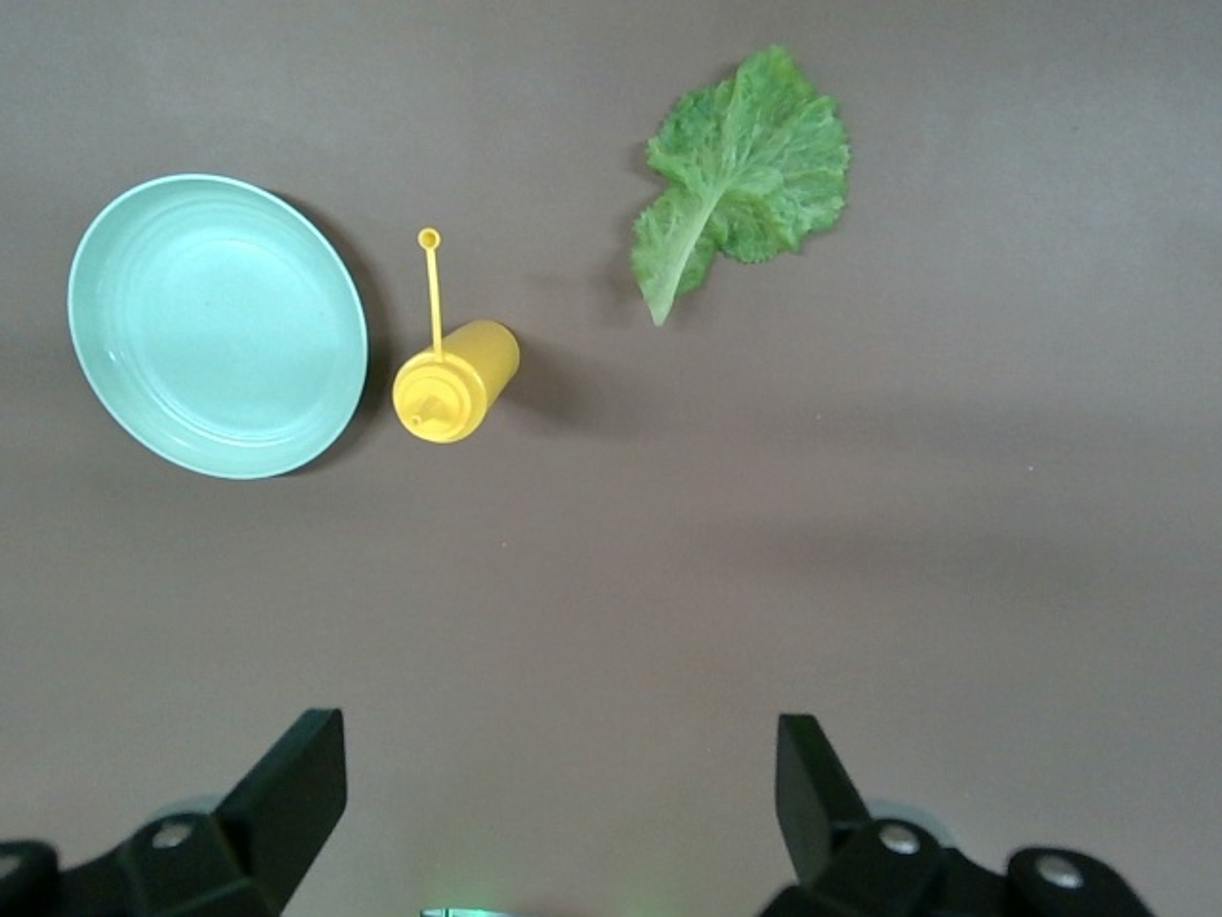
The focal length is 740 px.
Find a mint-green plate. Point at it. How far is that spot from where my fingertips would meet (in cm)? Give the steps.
Where the fingertips would meet: at (567, 731), depth ≈ 16.4 cm
Mint-green plate: at (218, 319), depth ≈ 50.0 cm
Forward = object depth - fingertip depth = 50.0 - 16.4 = 33.6 cm
Right of the fingertips ≈ -26.0 cm
Down from the fingertips ≈ -15.6 cm
Distance = √(forward² + right² + down²) = √(33.6² + (-26.0)² + (-15.6)²) = 45.3 cm
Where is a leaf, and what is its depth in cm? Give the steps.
Location: (753, 148)
Edges: (636, 229), (837, 118)
Span in the image = √((837 - 636)² + (229 - 118)²) = 230 px
Actual span ≈ 13.9 cm
Depth = focal length × actual span / span in the image = 740 × 13.9 / 230 = 44.7 cm
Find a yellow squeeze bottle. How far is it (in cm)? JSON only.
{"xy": [447, 386], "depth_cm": 36.1}
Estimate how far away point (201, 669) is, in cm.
58.8
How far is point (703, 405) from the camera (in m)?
0.511
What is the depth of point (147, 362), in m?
0.507
